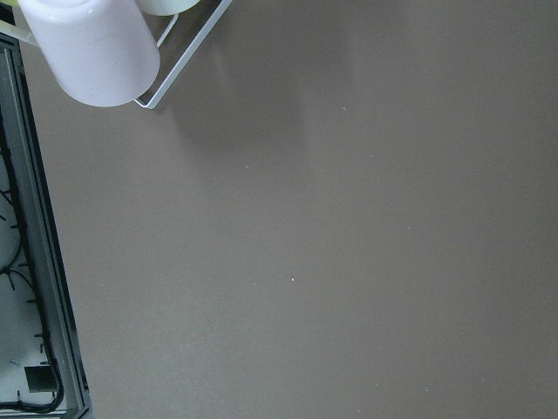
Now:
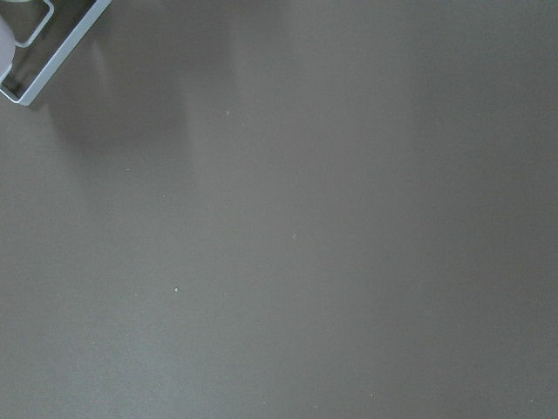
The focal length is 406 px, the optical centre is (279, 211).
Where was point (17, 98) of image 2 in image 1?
[145, 103]
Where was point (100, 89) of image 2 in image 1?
[220, 91]
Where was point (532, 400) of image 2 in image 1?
out of view
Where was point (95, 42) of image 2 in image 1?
[215, 46]
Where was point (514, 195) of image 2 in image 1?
out of view
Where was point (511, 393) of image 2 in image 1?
out of view
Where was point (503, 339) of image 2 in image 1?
out of view
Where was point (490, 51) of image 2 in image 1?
out of view
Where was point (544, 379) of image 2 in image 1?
out of view
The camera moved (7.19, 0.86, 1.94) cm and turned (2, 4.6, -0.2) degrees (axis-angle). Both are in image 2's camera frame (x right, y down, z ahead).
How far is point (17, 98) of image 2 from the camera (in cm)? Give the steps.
In image 1: (145, 103)
Lens distortion: small
Without the rotation = (145, 103) rotated by (-2, -4.6, 0.2) degrees = (110, 114)
Shift in x = 110 - 17 = 93 px
Pixels from centre = 110 - 279 = -169 px
Depth = (focal length * move right - pixels from centre * move ahead) / shift = (406 * 7.19 - (-169) * 1.94) / 93 = (2919.14 - (-327.86)) / 93 = 3247 / 93 = 34.9 cm
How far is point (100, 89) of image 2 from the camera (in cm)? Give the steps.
In image 1: (220, 91)
Lens distortion: small
Without the rotation = (220, 91) rotated by (-2, -4.6, 0.2) degrees = (187, 104)
Shift in x = 187 - 100 = 87 px
Pixels from centre = 187 - 279 = -92 px
Depth = (focal length * move right - pixels from centre * move ahead) / shift = (406 * 7.19 - (-92) * 1.94) / 87 = (2919.14 - (-178.48)) / 87 = 3097.62 / 87 = 35.6 cm
